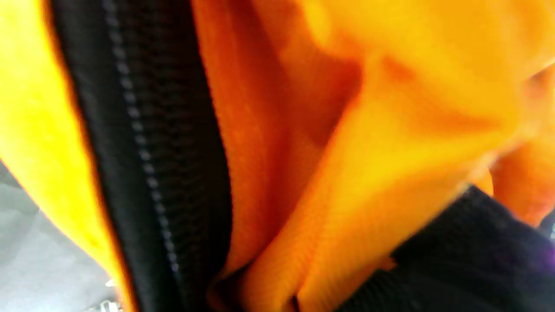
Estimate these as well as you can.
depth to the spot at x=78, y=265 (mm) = 489
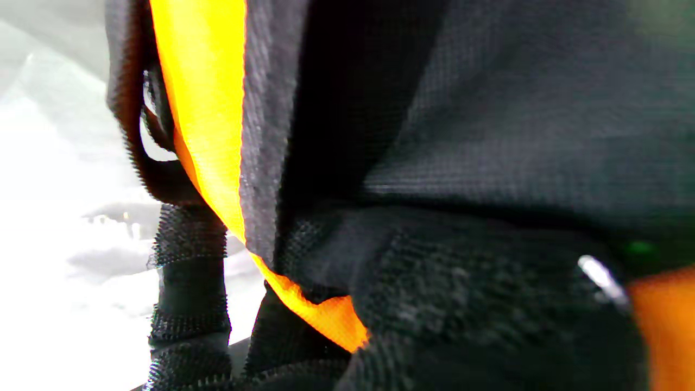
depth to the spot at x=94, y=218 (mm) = 514
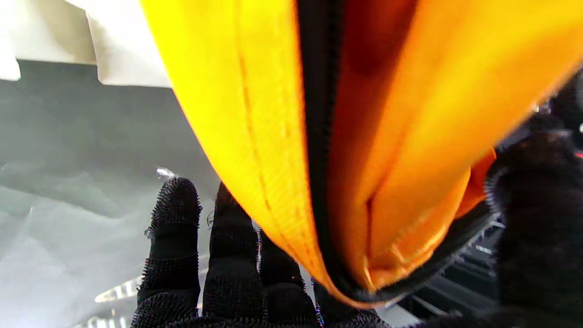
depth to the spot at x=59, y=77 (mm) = 474
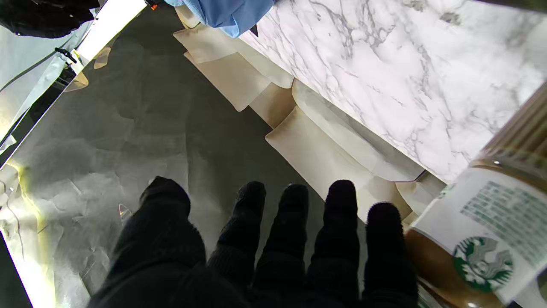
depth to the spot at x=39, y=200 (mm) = 871
